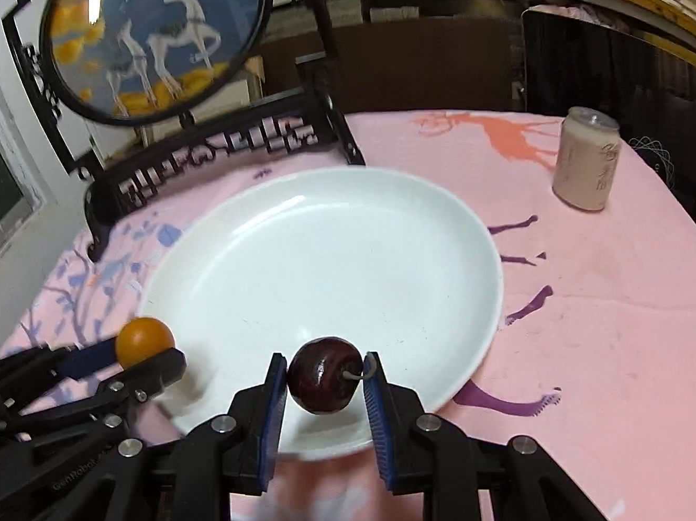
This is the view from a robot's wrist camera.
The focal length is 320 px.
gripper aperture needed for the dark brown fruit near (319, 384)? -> ~2.6 cm
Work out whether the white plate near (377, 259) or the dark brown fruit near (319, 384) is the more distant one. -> The white plate
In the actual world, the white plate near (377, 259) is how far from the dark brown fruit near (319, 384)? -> ~14.6 cm
